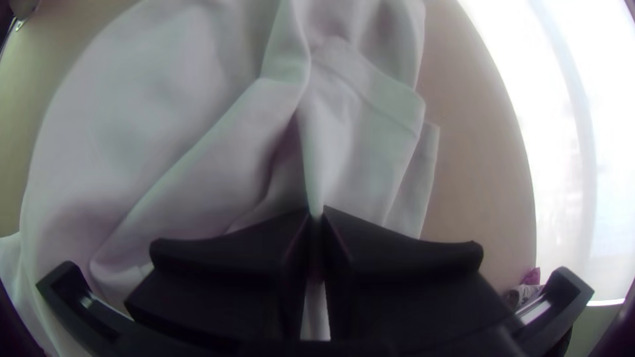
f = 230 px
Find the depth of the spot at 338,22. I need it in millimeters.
128 millimeters
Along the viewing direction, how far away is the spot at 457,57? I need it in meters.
0.231 meters
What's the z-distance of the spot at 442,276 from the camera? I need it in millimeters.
38 millimeters
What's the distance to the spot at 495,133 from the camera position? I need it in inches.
9.4 inches
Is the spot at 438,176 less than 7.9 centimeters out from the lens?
no
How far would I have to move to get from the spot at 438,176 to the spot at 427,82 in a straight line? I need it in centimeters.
9.0 centimeters
